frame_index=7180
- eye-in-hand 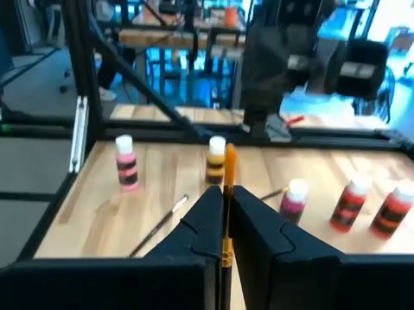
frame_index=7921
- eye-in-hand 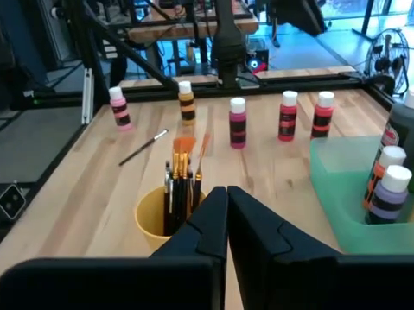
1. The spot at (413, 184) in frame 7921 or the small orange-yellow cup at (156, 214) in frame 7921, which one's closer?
The small orange-yellow cup at (156, 214) in frame 7921.
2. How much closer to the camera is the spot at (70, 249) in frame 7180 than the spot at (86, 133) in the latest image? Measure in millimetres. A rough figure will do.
268 millimeters.
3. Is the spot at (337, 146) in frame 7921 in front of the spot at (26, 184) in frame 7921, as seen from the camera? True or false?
True.
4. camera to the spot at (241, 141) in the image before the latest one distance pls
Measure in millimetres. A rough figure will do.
About 645 millimeters.
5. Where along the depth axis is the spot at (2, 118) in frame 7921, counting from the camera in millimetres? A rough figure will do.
About 2754 millimeters.
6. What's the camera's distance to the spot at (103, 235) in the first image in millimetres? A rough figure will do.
About 423 millimeters.
